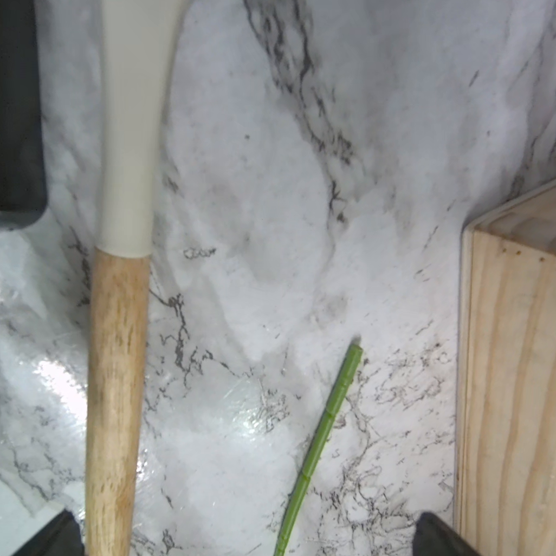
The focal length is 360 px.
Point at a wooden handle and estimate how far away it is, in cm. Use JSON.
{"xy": [117, 289], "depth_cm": 9.8}
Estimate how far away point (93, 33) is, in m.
0.09
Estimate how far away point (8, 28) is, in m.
0.07
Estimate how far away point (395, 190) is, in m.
0.13
